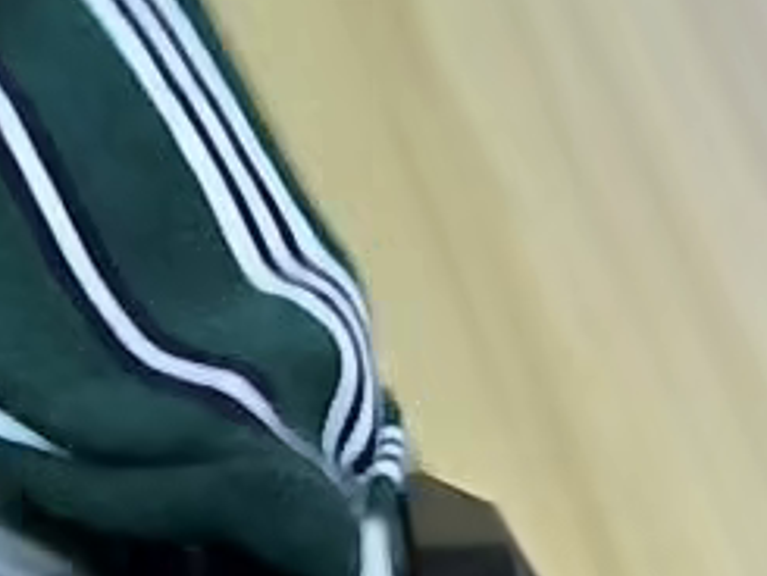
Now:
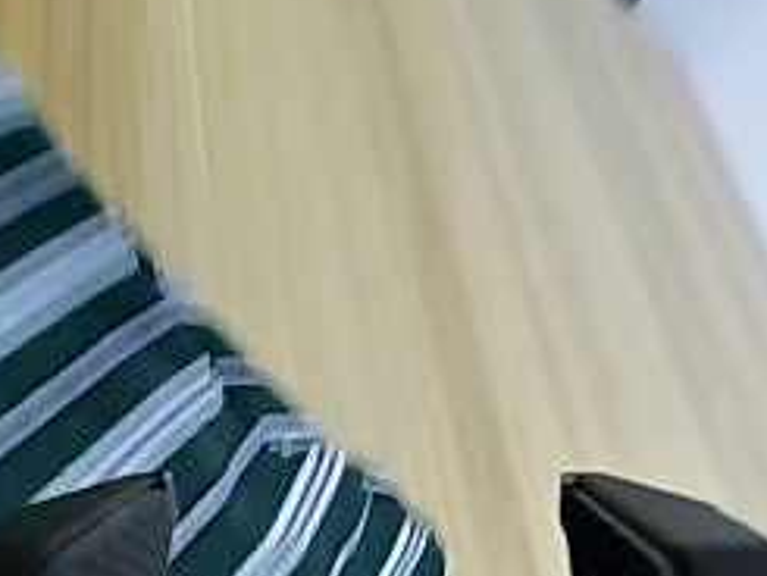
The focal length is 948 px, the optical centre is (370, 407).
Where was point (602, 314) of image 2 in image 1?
out of view
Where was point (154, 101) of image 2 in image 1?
out of view
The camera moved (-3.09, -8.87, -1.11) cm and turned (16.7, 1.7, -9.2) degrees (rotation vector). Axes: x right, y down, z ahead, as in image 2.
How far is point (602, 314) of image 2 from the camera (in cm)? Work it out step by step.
Match in image 1: out of view, so can't triangulate
Depth ≈ 48.2 cm
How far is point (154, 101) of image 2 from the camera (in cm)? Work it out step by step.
Match in image 1: out of view, so can't triangulate
Depth ≈ 28.6 cm
